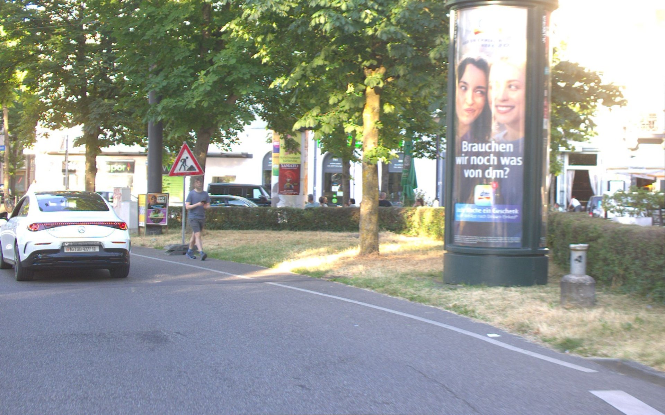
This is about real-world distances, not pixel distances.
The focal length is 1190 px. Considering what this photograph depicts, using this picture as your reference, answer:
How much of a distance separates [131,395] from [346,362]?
2.22 meters

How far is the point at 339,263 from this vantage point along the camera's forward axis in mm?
21736

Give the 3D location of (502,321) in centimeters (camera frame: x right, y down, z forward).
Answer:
(191, 130, 1316)

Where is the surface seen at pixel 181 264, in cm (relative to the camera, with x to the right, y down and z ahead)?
(-293, 120, 2341)

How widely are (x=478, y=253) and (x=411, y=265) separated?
4.14 metres

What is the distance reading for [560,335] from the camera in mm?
11735

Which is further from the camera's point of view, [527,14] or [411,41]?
[411,41]

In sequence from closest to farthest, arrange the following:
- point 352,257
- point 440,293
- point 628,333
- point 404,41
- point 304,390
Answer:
point 304,390 < point 628,333 < point 440,293 < point 404,41 < point 352,257

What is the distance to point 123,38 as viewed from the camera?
31828mm

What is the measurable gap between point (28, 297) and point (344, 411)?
9.54m

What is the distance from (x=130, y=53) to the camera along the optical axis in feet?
104

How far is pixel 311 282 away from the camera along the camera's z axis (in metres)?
19.0

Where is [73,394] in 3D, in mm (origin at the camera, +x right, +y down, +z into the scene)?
(-1929, 1428, 8921)

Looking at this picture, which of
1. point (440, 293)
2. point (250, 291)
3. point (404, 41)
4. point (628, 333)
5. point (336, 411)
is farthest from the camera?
point (404, 41)

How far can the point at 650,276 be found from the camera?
14.7 m

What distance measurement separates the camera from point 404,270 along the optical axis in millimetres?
19692

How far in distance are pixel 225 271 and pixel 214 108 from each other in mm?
9244

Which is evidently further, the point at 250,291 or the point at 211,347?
the point at 250,291

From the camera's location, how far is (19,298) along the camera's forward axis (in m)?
16.6

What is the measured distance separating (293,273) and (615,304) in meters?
7.73

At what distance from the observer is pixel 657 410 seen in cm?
815

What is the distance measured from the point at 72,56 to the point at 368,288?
821 inches

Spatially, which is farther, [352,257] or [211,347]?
[352,257]
